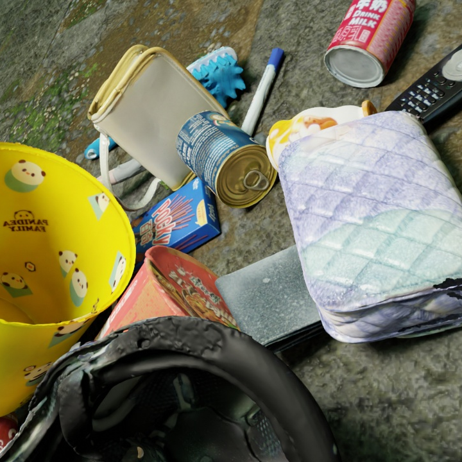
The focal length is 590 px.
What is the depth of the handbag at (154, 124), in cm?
72.8
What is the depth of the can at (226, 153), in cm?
67.1
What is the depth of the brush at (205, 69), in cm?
86.0
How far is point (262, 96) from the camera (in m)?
0.731
